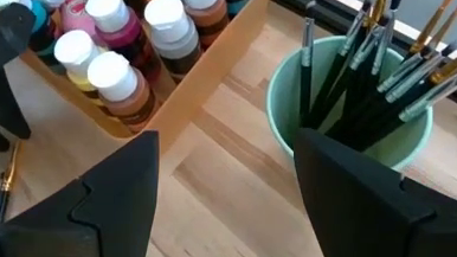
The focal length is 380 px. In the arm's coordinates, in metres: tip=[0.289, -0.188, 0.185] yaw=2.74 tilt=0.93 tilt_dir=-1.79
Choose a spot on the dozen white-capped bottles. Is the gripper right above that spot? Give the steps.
Dozen white-capped bottles: pixel (161, 24)
Spot straight below the gripper: (277, 241)
Gap right in the picture ≈ -0.057 m
Gap up in the picture ≈ 0.122 m
Picture right, in the arm's axes = (cos(yaw), sin(yaw)) = (cos(2.74), sin(2.74)) = (-0.920, 0.391)
Picture up, in the arm's axes = (-sin(yaw), cos(yaw)) = (-0.391, -0.920)
Move = gap right × picture right + gap up × picture up = -0.057 × (-0.920, 0.391) + 0.122 × (-0.391, -0.920) = (0.005, -0.135) m
Goal = tip + move = (0.289, -0.188) + (0.005, -0.135) = (0.294, -0.323) m
Length of the move = √(0.005² + (-0.135)²) = 0.135 m
Lined up (within 0.02 m)? 0.135 ≥ 0.02, so no
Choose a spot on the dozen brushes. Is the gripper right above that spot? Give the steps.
Dozen brushes: pixel (398, 75)
Spot straight below the gripper: (277, 241)
Gap right in the picture ≈ 0.075 m
Gap up in the picture ≈ 0.063 m
Picture right, in the arm's axes = (cos(yaw), sin(yaw)) = (cos(2.74), sin(2.74)) = (-0.920, 0.391)
Picture up, in the arm's axes = (-sin(yaw), cos(yaw)) = (-0.391, -0.920)
Move = gap right × picture right + gap up × picture up = 0.075 × (-0.920, 0.391) + 0.063 × (-0.391, -0.920) = (-0.094, -0.029) m
Goal = tip + move = (0.289, -0.188) + (-0.094, -0.029) = (0.195, -0.217) m
Length of the move = √((-0.094)² + (-0.029)²) = 0.098 m
Lined up (within 0.02 m)? 0.098 ≥ 0.02, so no
